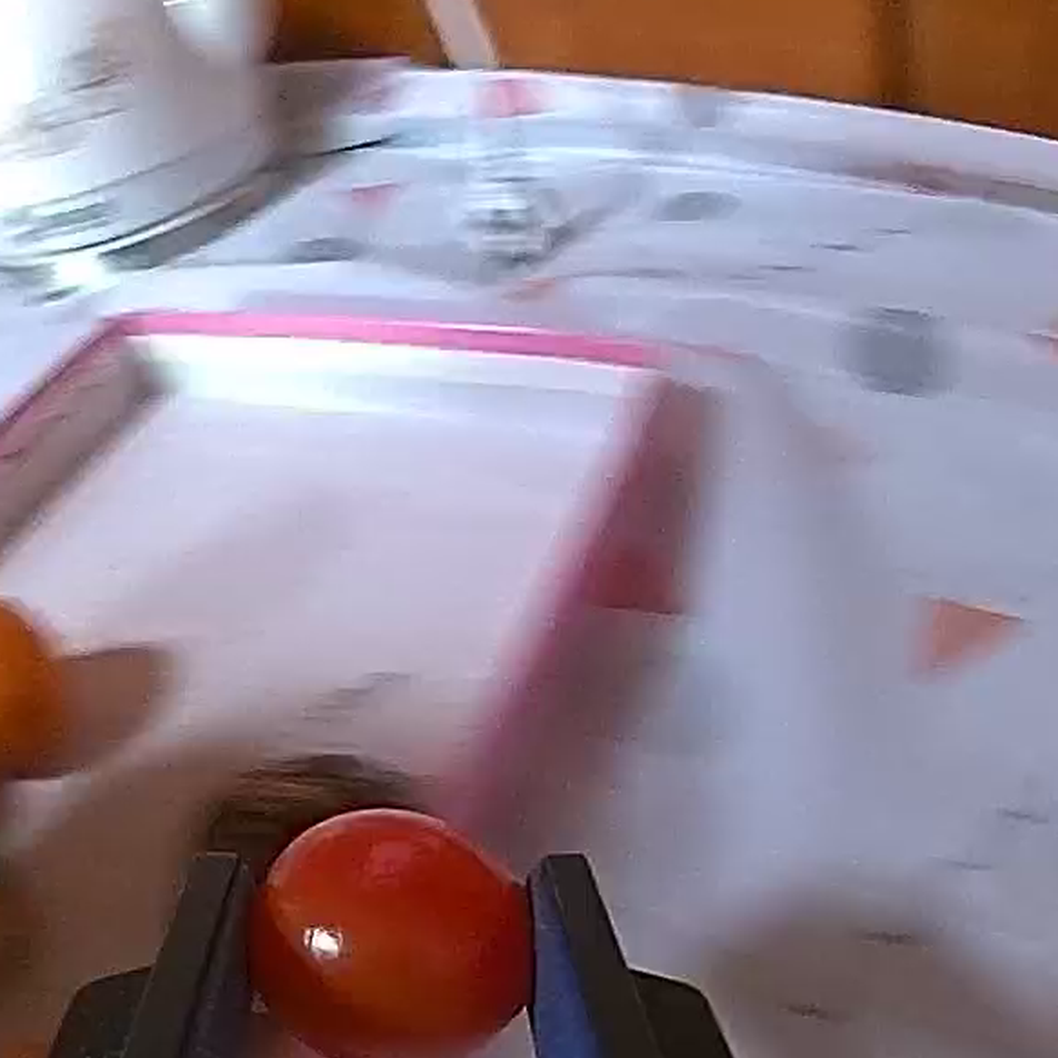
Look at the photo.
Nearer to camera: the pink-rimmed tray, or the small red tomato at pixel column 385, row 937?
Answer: the small red tomato
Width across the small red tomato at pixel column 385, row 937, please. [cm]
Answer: 2.9 centimeters
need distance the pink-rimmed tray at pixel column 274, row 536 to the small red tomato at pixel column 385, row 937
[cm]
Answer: 19.7 centimeters
